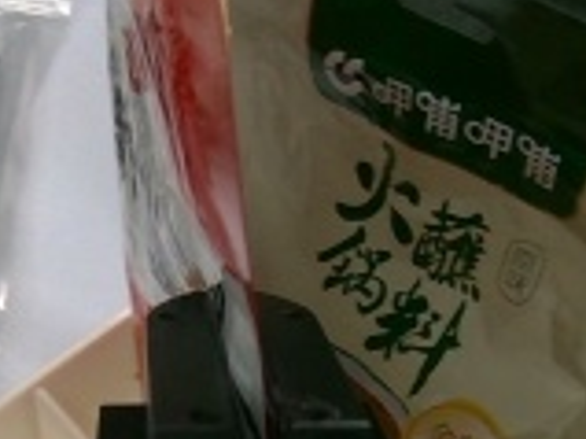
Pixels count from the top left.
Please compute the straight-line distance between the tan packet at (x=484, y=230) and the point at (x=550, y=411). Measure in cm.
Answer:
4.5 cm.
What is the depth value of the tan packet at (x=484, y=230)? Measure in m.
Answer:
0.192 m.
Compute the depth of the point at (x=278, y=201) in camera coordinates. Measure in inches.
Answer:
9.1 in.
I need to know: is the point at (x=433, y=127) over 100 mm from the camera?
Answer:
Yes.
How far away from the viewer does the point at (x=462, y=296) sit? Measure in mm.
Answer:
203 mm.
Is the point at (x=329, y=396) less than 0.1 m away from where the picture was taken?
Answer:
Yes.
